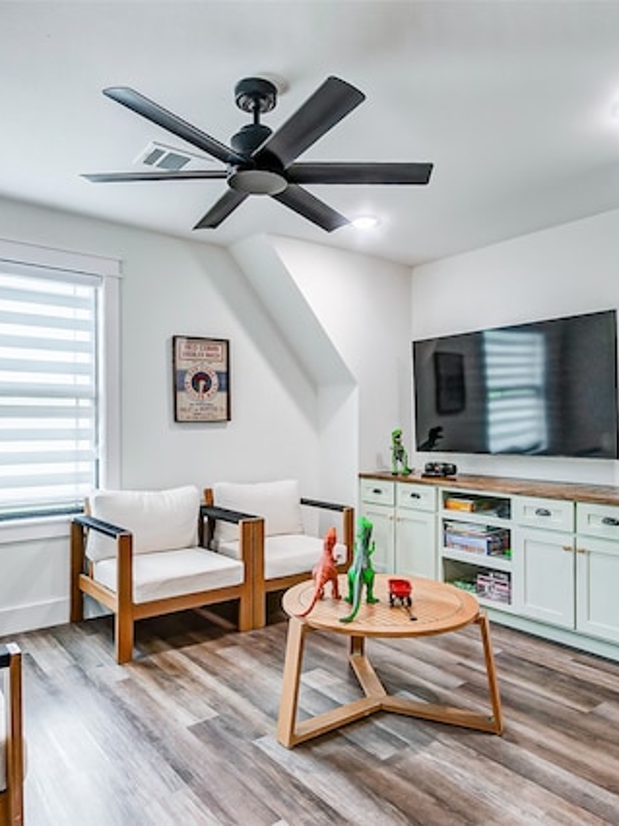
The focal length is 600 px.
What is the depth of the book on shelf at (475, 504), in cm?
389.6
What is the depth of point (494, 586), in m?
3.732
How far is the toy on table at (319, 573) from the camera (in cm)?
259.0
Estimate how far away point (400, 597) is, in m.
2.527
